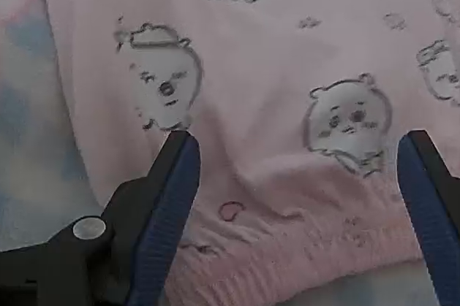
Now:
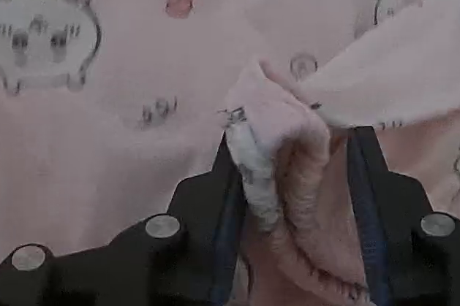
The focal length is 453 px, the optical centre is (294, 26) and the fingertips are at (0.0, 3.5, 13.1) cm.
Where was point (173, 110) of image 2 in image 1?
[319, 25]
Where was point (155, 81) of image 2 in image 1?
[303, 9]
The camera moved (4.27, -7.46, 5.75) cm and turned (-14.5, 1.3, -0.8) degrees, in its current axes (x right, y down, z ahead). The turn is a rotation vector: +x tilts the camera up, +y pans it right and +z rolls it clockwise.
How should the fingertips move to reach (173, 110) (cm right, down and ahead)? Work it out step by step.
Same point in image 1: (319, 25)
Lens distortion: small
With the camera's turn undone = (319, 25) rotated by (14.5, -1.3, 0.8) degrees = (310, -92)
Disparity in y = -92 - 110 = -202 px
Pixels from centre = -92 - 26 = -118 px
Depth = (focal length * move down - pixels from centre * move ahead) / disparity = (453 * (-7.46) - (-118) * 5.75) / (-202) = (-3379.38 - (-678.5)) / (-202) = -2700.88 / (-202) = 13.4 cm
Right of the camera: about -3.7 cm
Down from the camera: about 2.6 cm
Offset = (right, down, depth) - fingertips = (-3.7, 2.6, 13.4) - (0.0, 3.5, 13.1) = (-3.7, -0.9, 0.3) cm
Would closing now pinch that exact spot? maybe
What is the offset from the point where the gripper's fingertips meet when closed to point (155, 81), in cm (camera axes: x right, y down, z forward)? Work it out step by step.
Same point in image 1: (303, 9)
Lens distortion: small
With the camera's turn undone = (303, 9) rotated by (14.5, -1.3, 0.8) degrees = (294, -109)
Disparity in y = -109 - 81 = -190 px
Pixels from centre = -109 - 26 = -135 px
Depth = (focal length * move down - pixels from centre * move ahead) / disparity = (453 * (-7.46) - (-135) * 5.75) / (-190) = (-3379.38 - (-776.25)) / (-190) = -2603.13 / (-190) = 13.7 cm
Right of the camera: about -4.4 cm
Down from the camera: about 1.7 cm
Offset = (right, down, depth) - fingertips = (-4.4, 1.7, 13.7) - (0.0, 3.5, 13.1) = (-4.4, -1.8, 0.6) cm
Would closing now pinch that exact spot? maybe
